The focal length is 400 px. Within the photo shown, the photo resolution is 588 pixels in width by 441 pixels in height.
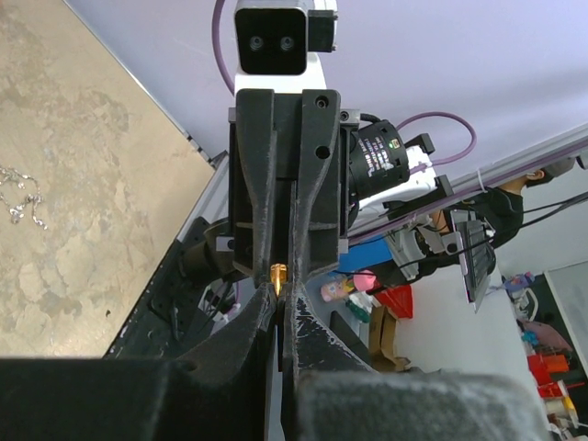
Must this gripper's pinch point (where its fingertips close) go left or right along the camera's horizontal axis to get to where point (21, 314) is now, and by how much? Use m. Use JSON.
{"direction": "left", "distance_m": 0.284}

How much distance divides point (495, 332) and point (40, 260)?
2.745 m

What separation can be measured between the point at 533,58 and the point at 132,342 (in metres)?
0.716

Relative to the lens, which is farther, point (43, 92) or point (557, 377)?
point (557, 377)

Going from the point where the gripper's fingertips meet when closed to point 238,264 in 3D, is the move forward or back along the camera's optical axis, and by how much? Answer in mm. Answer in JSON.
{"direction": "forward", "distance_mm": 71}

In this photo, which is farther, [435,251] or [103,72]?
[435,251]

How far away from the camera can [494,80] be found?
634 millimetres

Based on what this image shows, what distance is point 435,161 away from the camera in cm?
71.1

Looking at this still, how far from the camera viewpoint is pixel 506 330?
2.528 m

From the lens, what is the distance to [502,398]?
0.031m

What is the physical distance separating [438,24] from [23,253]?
2.098ft

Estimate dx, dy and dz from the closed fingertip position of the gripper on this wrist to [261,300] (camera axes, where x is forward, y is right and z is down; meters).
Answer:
(-0.029, -0.006, -0.002)

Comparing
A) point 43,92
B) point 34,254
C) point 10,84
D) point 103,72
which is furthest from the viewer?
point 103,72

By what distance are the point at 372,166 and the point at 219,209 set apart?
0.495 meters

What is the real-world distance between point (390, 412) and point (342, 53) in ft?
2.259

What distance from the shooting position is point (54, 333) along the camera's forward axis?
0.440 metres

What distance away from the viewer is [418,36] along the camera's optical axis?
2.009ft

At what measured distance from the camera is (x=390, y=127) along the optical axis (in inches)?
12.09

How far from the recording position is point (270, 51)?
0.776 feet

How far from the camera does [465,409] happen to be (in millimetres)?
30

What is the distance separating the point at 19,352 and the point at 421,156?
503 mm

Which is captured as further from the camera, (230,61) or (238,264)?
(230,61)

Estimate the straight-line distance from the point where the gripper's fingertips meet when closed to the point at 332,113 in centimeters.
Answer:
11.1

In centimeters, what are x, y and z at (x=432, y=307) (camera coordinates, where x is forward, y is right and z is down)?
(298.8, 106.2, 66.6)

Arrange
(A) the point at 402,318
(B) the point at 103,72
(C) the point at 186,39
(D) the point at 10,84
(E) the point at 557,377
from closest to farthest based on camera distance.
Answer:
(D) the point at 10,84 → (B) the point at 103,72 → (C) the point at 186,39 → (E) the point at 557,377 → (A) the point at 402,318

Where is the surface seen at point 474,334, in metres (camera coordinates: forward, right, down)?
(2.634, 1.231, 0.779)

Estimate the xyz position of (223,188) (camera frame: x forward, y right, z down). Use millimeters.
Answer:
(786, -138, -62)
